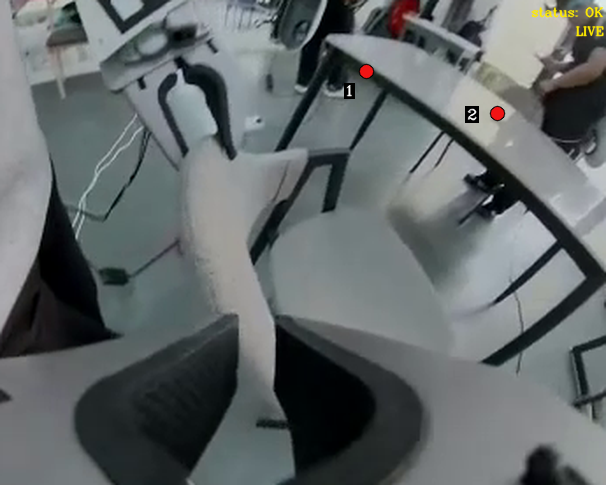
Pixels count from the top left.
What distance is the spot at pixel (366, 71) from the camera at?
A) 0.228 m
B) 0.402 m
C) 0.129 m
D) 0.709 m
D) 0.709 m
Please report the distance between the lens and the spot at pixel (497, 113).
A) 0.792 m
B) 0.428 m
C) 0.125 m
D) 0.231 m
A) 0.792 m
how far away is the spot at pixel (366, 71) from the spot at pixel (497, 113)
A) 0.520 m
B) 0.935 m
A) 0.520 m
